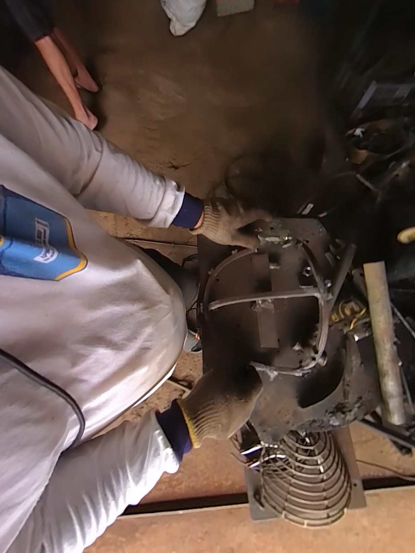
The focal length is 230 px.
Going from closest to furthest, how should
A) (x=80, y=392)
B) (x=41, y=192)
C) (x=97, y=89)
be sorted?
(x=41, y=192)
(x=80, y=392)
(x=97, y=89)

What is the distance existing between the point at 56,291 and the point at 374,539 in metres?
1.567

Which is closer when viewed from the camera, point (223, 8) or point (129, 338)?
point (129, 338)

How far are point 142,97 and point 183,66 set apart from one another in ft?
1.100

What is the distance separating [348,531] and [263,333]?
1.276 meters

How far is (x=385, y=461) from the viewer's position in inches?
38.85

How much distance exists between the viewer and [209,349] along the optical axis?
1.415ft

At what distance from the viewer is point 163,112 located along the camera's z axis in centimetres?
150.4

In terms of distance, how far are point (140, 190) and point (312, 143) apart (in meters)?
1.424

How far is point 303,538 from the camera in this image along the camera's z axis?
102.0 centimetres

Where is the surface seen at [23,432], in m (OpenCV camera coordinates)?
(-0.129, 0.111, 0.170)

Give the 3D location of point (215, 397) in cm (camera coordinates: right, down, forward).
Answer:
(1.4, 17.7, 33.6)

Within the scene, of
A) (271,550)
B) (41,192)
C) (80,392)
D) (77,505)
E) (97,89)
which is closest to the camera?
(41,192)

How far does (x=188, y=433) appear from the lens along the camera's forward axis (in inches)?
12.48

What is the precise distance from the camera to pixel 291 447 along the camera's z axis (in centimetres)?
57.9

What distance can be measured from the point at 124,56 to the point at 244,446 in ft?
7.357

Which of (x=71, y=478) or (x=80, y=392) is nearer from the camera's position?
(x=80, y=392)

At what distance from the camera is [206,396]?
0.340m

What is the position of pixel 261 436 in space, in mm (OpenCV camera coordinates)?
(94, 275, 393)

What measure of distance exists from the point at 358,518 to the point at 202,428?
1.179m

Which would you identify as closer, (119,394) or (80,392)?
(80,392)

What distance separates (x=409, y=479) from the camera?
3.069 feet

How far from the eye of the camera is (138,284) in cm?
29.6
